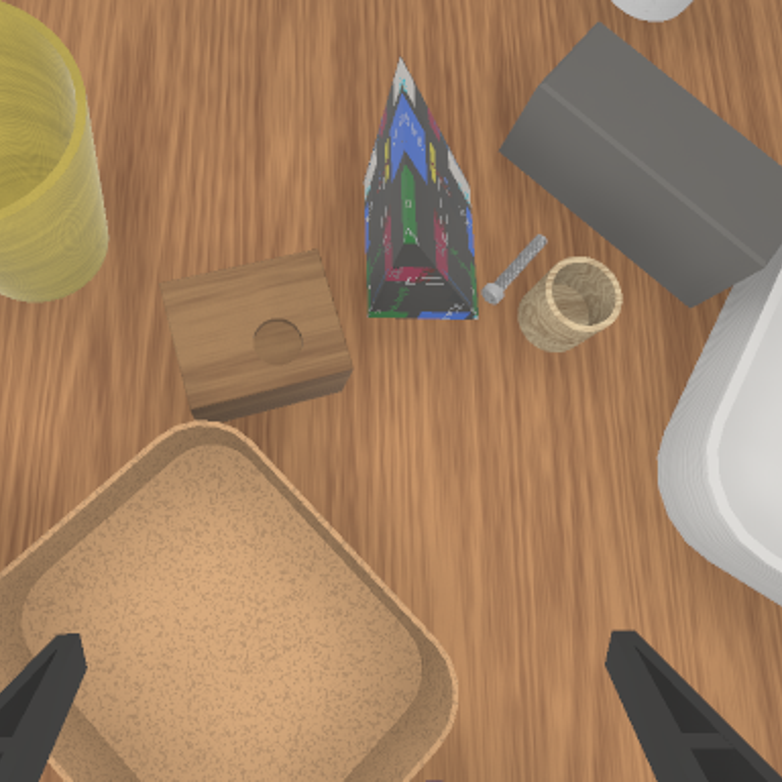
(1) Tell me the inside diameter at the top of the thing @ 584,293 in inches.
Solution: Approx. 1 inch
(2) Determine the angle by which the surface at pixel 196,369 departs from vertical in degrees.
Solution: Approx. 90°
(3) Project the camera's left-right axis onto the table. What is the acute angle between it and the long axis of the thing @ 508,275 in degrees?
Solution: Approx. 49°
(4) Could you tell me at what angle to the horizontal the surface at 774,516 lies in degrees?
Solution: Approx. 0°
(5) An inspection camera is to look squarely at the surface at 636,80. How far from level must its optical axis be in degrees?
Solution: Approx. 90°
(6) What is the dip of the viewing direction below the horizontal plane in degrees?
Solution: Approx. 73°
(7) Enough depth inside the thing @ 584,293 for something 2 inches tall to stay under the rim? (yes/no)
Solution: No
